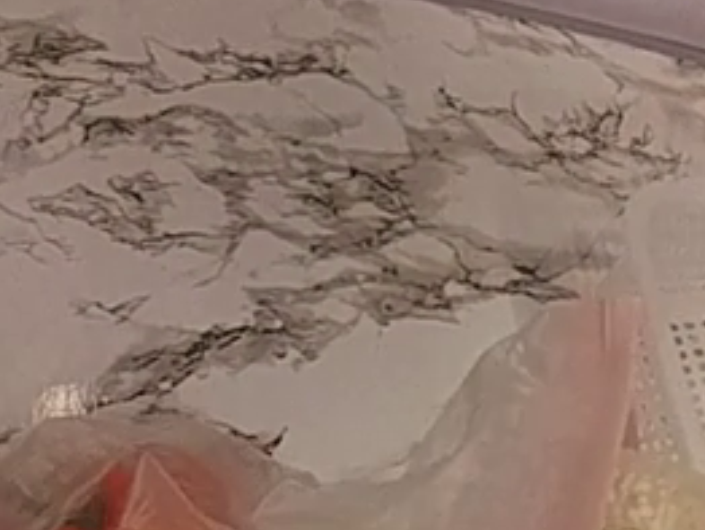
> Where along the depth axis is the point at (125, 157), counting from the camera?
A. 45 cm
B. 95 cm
A. 45 cm
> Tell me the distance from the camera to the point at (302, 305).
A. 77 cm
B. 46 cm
B. 46 cm
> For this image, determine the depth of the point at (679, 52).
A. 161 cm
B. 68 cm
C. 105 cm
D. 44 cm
B. 68 cm
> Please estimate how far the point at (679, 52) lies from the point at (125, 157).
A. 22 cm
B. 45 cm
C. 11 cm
B. 45 cm
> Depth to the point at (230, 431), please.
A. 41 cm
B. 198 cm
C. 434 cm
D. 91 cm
A. 41 cm
